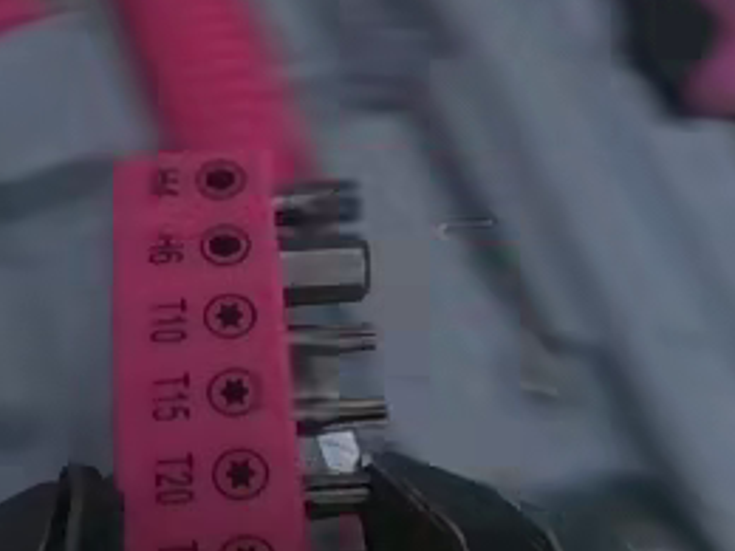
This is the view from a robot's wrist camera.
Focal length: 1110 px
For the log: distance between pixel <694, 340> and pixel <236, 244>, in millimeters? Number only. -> 77
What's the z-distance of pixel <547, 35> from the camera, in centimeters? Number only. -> 19.0
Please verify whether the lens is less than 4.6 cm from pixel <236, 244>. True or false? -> false
